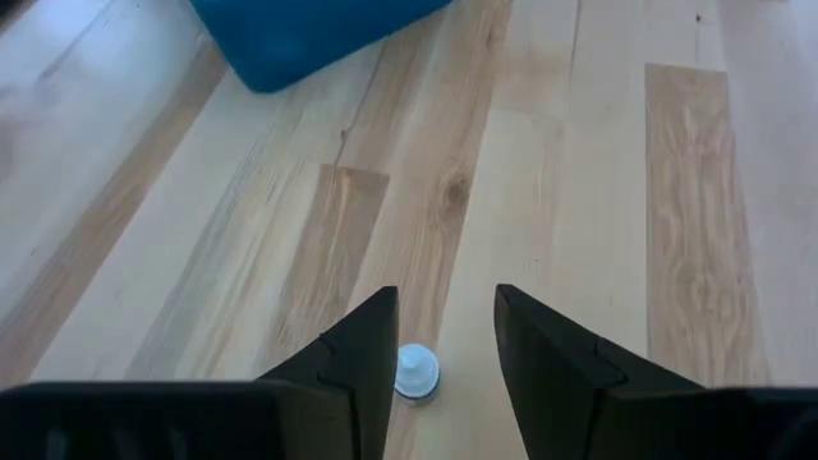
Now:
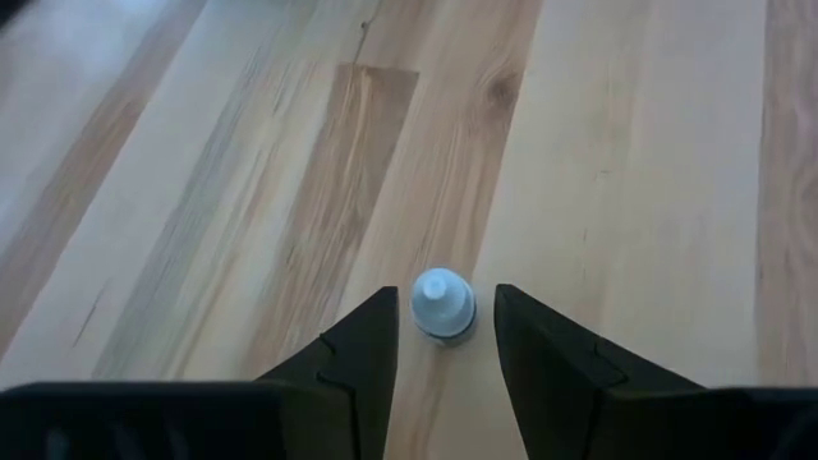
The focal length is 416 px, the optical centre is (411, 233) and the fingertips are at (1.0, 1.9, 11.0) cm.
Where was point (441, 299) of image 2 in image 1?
[414, 367]
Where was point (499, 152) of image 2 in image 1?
[455, 245]
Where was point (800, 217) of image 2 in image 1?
[675, 297]
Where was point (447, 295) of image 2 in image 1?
[419, 364]
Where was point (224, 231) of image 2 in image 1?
[221, 308]
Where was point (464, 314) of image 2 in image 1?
[431, 380]
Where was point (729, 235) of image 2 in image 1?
[627, 310]
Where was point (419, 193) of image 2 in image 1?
[391, 277]
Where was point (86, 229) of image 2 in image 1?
[87, 303]
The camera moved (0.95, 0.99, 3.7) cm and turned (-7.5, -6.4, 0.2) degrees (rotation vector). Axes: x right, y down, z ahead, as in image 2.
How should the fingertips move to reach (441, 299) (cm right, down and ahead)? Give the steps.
Match in image 1: (414, 367)
Lens distortion: small
With the camera's turn undone = (414, 367) rotated by (7.5, 6.4, -0.2) degrees = (460, 310)
Disparity in x = 460 − 441 = 19 px
Pixels from centre = 460 − 411 = 49 px
Depth = (focal length × move right − pixels from centre × move ahead) / disparity = (416 × 0.95 − 49 × 3.7) / 19 = (395.2 − 181.3) / 19 = 213.9 / 19 = 11.3 cm
Right of the camera = (x − centre x) × depth / focal length = (441 − 411) × 11.3 / 416 = 0.8 cm
Down from the camera = (y − centre y) × depth / focal length = (299 − 233) × 11.3 / 416 = 1.8 cm
Offset = (right, down, depth) − fingertips = (0.8, 1.8, 11.3) − (1.0, 1.9, 11.0) = (-0.2, -0.1, 0.3) cm
Is that point where the fingertips would close? yes
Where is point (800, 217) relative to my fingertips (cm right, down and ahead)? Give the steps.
Match in image 1: (675, 297)
Lens distortion: small
With the camera's turn undone = (675, 297) rotated by (7.5, 6.4, -0.2) degrees = (742, 244)
Disparity in x = 742 − 800 = -58 px
Pixels from centre = 742 − 411 = 331 px
Depth = (focal length × move right − pixels from centre × move ahead) / disparity = (416 × 0.95 − 331 × 3.7) / (-58) = (395.2 − 1224.7) / (-58) = -829.5 / (-58) = 14.3 cm
Right of the camera ≈ 13.6 cm
Down from the camera ≈ -0.5 cm
Offset = (right, down, depth) − fingertips = (13.6, -0.5, 14.3) − (1.0, 1.9, 11.0) = (12.6, -2.4, 3.3) cm
Is that point where the fingertips would close? no
